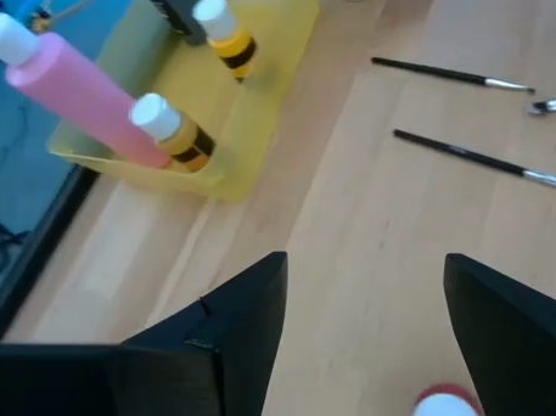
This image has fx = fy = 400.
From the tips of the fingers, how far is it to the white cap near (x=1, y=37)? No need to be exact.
about 30 centimeters
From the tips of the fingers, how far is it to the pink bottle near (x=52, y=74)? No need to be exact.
about 29 centimeters
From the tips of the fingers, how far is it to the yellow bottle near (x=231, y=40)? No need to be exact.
about 27 centimeters
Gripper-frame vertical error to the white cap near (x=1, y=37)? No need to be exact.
7 centimeters up
